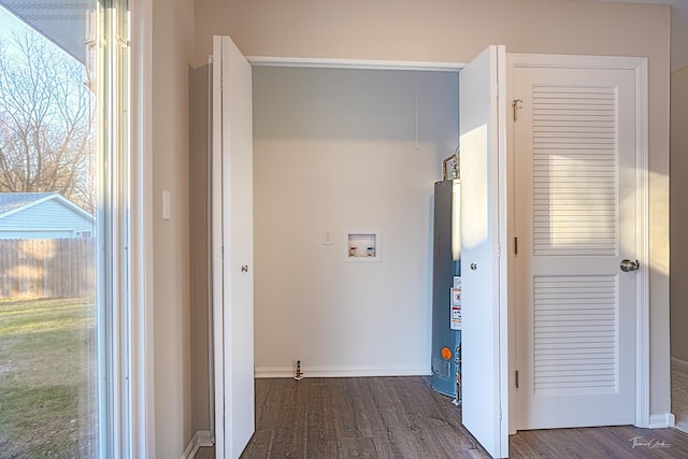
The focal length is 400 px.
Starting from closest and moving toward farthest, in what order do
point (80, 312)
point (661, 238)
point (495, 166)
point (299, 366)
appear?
point (80, 312), point (495, 166), point (661, 238), point (299, 366)

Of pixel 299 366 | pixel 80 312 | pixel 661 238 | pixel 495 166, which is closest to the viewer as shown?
pixel 80 312

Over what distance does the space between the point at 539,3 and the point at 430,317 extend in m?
2.32

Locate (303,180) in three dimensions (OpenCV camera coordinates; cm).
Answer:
(-33, -40, 327)

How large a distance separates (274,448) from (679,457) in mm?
2136

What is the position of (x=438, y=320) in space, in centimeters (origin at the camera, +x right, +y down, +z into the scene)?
(73, 71, 309)

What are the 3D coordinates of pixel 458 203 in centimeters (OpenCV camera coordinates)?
(83, -19, 291)

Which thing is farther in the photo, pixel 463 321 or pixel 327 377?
pixel 327 377

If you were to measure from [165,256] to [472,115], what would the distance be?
1765 mm

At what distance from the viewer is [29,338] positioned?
3.42ft

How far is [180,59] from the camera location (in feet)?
6.61

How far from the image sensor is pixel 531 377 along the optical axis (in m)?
2.32

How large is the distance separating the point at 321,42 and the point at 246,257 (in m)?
1.30

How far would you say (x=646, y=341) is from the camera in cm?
240

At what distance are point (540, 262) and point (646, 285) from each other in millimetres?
684

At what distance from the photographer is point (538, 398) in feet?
7.67

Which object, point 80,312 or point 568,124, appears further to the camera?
point 568,124

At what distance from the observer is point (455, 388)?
9.36ft

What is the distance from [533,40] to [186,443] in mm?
2983

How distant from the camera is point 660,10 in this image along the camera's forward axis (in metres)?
2.45

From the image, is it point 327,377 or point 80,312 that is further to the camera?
point 327,377

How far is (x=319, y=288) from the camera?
10.8ft

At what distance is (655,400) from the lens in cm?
243
